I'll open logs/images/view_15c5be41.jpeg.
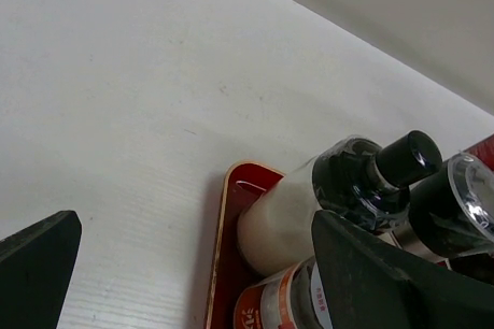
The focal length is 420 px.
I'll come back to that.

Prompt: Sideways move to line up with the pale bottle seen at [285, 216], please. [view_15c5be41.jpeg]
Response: right by 5.5 centimetres

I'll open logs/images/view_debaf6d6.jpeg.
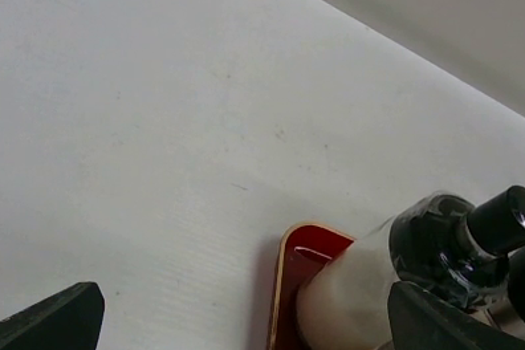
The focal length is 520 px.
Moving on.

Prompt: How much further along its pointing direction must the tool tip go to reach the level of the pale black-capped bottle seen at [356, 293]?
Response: approx. 6.6 centimetres

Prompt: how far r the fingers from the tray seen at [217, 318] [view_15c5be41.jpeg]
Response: approx. 14.6 centimetres

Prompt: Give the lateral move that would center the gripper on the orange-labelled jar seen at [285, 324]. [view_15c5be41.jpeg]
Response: right by 4.7 centimetres

